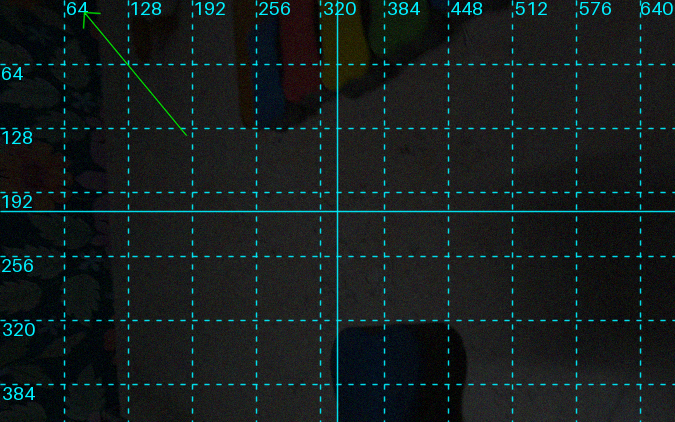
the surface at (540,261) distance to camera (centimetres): 16
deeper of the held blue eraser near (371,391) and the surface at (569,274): surface at (569,274)
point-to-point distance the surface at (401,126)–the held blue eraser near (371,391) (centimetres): 16
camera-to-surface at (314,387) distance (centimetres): 27
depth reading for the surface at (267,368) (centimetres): 32
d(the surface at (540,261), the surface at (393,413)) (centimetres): 11
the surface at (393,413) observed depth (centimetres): 9
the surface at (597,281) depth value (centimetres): 14
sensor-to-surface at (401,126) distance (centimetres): 22
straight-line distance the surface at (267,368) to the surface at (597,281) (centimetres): 26
